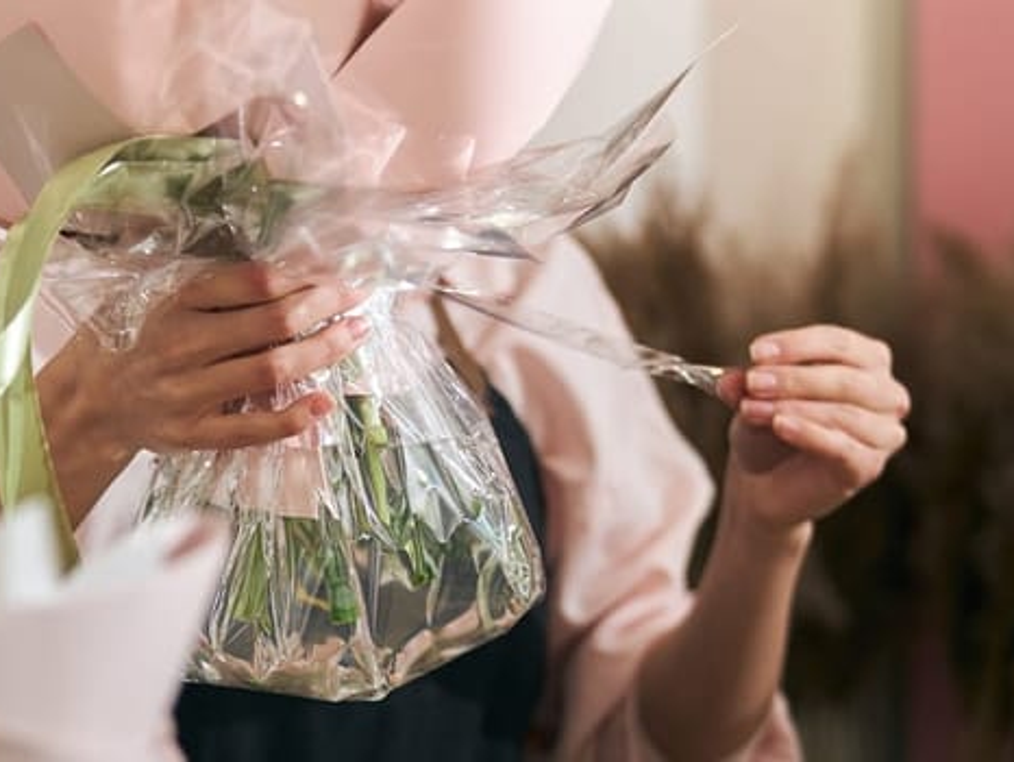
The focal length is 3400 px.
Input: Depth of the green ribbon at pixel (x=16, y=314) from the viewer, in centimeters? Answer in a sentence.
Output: The range from the camera to the green ribbon at pixel (x=16, y=314) is 192.8 centimeters.
